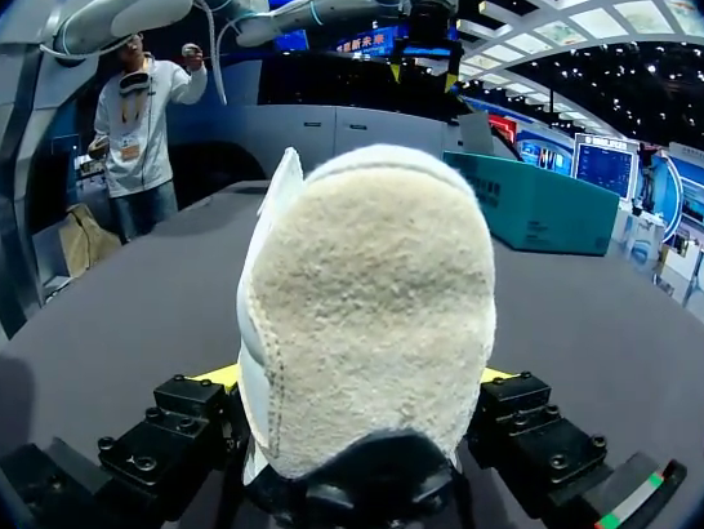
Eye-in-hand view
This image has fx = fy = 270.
Input: Which object has the greater depth, pixel [159, 342] or pixel [342, 151]?
Output: pixel [342, 151]
Input: distance camera pixel [360, 218]
In cm, please. Number only.
Output: 5.4
Input: How far is pixel [221, 241] from where the picture was taken, in cm? Number only.
Output: 34.1
Input: What distance is pixel [204, 267] from the camera at, in cm? Number only.
Output: 26.9
Input: Next, the distance between pixel [197, 342] and pixel [159, 342]. In cm, please. Number only.
Output: 3.3
Input: Find the real distance, not the image one, between pixel [360, 218] and pixel [548, 72]. In cm, please. Number only.
Output: 686.4
Input: depth of pixel [548, 72]
In cm, please. Number only.
Output: 359.4
